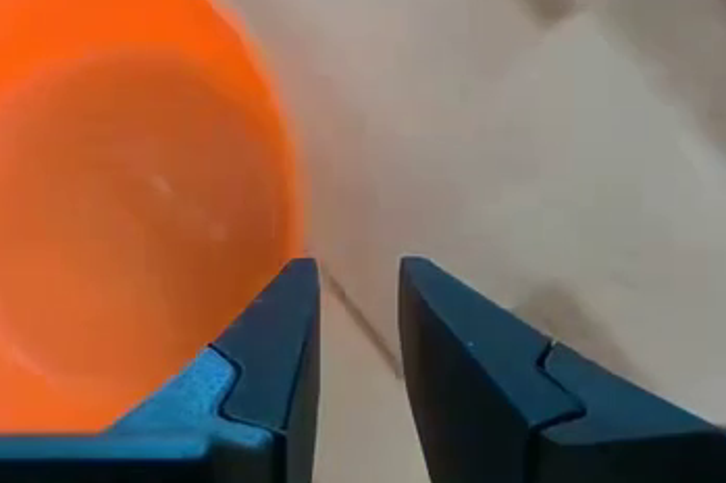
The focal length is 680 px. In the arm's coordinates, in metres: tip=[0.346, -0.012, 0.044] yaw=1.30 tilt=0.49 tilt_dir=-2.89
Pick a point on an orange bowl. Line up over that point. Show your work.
Orange bowl: pixel (30, 184)
Where the gripper would land: (412, 272)
Gap right in the picture ≈ -0.098 m
Gap up in the picture ≈ 0.021 m
Picture right, in the arm's axes = (cos(yaw), sin(yaw)) = (cos(1.30), sin(1.30)) = (0.267, 0.964)
Picture up, in the arm's axes = (-sin(yaw), cos(yaw)) = (-0.964, 0.267)
Move = gap right × picture right + gap up × picture up = -0.098 × (0.267, 0.964) + 0.021 × (-0.964, 0.267) = (-0.046, -0.089) m
Goal = tip + move = (0.346, -0.012) + (-0.046, -0.089) = (0.300, -0.101) m
Length of the move = √((-0.046)² + (-0.089)²) = 0.100 m
Lined up already (within 0.02 m)? 0.100 ≥ 0.02, so no
